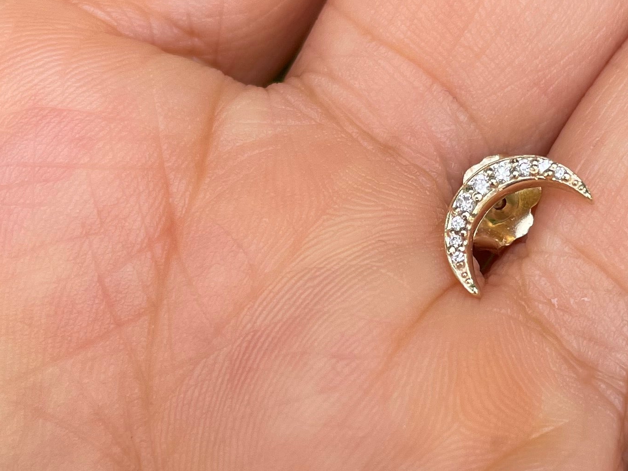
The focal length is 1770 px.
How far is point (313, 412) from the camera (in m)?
0.121
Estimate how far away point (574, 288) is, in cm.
13.0
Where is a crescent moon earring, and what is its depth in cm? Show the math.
Position in the image: (498, 208)
Opposite edges: (447, 258), (552, 159)
Size in pixels = √((552 - 447)² + (258 - 159)²) = 144 px
Real size ≈ 1.1 cm
Distance from the camera = focal length · real size / size in pixels = 1770 · 1.1 / 144 = 13.5 cm
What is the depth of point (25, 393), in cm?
12.5
